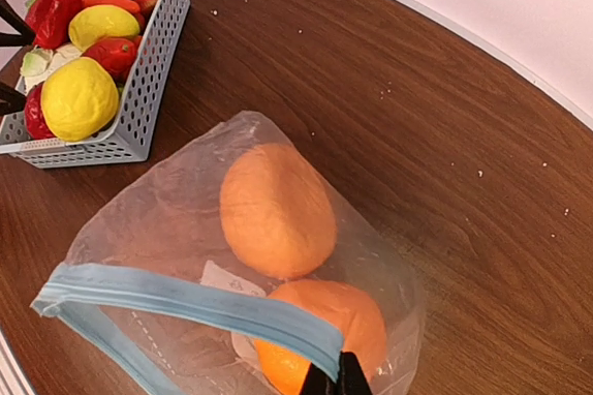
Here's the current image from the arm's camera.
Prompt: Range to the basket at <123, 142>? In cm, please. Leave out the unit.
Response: 30.7

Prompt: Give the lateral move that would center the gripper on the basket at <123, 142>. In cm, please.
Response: left 21.3

